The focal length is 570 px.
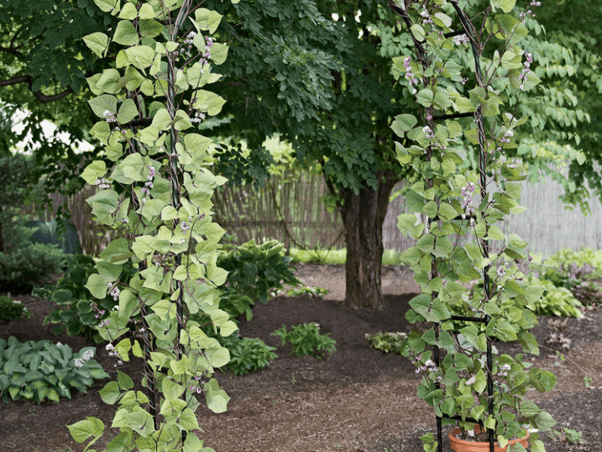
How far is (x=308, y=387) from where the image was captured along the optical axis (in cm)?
436

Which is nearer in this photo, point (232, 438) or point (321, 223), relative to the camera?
point (232, 438)

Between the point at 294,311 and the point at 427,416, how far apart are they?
2424 mm

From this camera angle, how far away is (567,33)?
5.31 metres

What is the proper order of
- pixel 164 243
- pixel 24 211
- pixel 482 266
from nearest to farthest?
pixel 164 243 → pixel 482 266 → pixel 24 211

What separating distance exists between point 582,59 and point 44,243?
331 inches

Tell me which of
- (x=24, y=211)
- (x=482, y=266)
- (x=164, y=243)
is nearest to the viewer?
(x=164, y=243)

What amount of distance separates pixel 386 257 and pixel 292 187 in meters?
2.15

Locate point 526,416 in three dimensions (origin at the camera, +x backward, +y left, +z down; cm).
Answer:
(-246, -99, 83)

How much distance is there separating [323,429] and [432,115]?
213 centimetres

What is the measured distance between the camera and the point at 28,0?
10.4 feet

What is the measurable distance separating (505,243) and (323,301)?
422cm

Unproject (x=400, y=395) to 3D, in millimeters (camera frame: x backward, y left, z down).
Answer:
(-4190, -735, 1255)

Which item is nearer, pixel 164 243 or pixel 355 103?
pixel 164 243

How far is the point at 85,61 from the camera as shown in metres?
3.46

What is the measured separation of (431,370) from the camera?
99.0 inches

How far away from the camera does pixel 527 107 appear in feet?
15.5

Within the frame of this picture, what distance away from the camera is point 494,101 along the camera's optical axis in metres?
2.28

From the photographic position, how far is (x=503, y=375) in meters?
2.44

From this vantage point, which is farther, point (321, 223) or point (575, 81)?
point (321, 223)

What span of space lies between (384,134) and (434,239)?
300 cm

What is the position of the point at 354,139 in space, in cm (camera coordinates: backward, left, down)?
(-473, -45, -72)

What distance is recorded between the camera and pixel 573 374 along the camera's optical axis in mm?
4623
